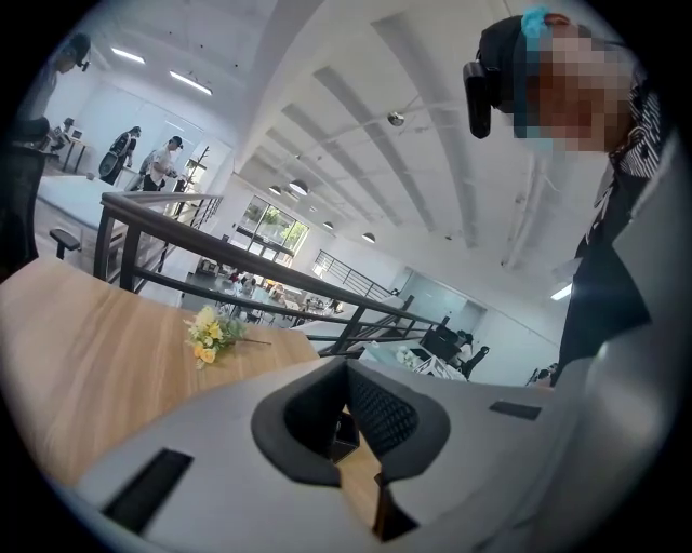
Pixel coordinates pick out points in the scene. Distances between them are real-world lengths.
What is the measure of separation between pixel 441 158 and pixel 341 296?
3060mm

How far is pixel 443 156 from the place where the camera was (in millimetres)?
1998

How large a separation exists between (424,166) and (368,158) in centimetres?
136.7

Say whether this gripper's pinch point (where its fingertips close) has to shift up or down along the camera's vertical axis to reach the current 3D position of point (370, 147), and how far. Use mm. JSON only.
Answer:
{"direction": "up", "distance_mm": 2767}

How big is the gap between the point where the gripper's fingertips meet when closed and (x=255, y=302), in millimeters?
794

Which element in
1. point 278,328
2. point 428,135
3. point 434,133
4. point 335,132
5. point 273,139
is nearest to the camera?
point 278,328

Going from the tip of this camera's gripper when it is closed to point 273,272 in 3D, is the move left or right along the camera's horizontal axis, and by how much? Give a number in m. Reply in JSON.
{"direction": "left", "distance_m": 0.335}

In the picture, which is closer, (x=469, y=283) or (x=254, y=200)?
(x=469, y=283)

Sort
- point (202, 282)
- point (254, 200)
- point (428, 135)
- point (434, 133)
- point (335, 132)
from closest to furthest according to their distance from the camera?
point (434, 133), point (428, 135), point (335, 132), point (202, 282), point (254, 200)

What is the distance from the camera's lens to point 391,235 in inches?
230.98

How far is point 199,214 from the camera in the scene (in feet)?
8.063

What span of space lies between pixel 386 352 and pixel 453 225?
4.525 metres

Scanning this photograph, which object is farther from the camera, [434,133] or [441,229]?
[441,229]

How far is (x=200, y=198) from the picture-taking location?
172.2cm

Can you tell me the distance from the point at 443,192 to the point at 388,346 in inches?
142.92

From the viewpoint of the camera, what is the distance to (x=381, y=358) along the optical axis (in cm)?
96.6

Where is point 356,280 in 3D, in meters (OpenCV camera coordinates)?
(0.466, 0.312, 5.910)

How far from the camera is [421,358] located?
1.298 m

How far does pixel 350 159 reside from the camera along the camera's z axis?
12.578ft

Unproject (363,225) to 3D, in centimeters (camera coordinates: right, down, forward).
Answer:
(85.8, -197.2, 669.8)

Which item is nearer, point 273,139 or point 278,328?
point 278,328

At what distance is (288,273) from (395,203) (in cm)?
505.2

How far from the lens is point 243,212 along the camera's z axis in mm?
5605

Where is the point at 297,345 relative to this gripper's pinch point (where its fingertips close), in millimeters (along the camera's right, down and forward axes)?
(-216, 283, 583)

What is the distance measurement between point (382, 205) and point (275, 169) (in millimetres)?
4411

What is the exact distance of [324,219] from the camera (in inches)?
266.56

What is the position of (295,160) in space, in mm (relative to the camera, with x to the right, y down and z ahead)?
(-1565, -3667, 4634)
